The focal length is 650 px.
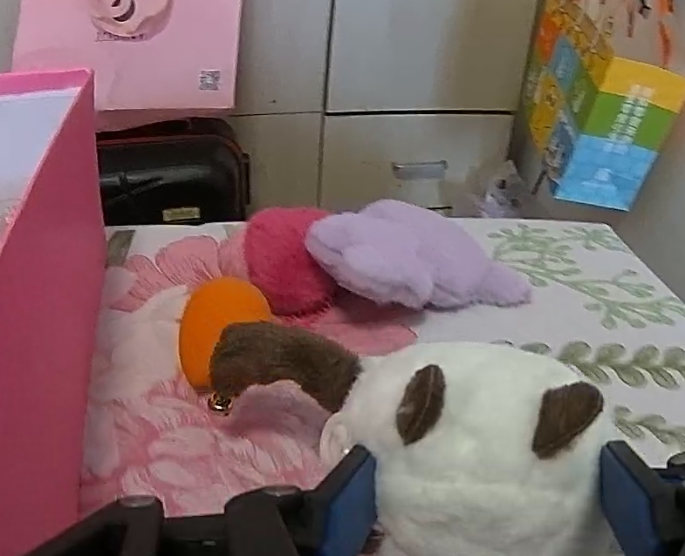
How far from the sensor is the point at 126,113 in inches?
32.15

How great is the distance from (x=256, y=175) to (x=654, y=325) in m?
0.833

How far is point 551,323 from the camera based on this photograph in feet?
1.104

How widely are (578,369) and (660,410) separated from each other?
46 mm

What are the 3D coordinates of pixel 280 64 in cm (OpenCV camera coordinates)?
(-10.7, -33.2, 98.6)

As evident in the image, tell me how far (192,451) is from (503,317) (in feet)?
0.582

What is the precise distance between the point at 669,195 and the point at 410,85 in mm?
506

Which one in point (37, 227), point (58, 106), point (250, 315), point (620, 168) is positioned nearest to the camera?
point (37, 227)

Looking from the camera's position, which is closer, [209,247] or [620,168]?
[209,247]

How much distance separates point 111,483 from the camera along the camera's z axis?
0.766 feet

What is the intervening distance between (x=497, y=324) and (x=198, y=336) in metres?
0.154

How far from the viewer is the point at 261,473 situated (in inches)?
9.63

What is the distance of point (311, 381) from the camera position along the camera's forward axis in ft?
0.620

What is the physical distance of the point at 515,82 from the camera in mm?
1090

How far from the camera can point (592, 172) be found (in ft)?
2.351

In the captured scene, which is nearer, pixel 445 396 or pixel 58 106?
pixel 445 396

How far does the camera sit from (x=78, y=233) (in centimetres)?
27.3

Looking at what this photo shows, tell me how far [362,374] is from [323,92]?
91.7 cm

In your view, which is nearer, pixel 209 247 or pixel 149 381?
pixel 149 381

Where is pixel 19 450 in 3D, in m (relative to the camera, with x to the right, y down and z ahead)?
(-0.091, 0.045, 0.159)

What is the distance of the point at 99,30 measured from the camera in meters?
0.781

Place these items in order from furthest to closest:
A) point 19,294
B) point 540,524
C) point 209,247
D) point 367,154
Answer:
point 367,154
point 209,247
point 19,294
point 540,524

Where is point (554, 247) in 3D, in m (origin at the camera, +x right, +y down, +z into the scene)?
(0.139, -0.021, 0.415)
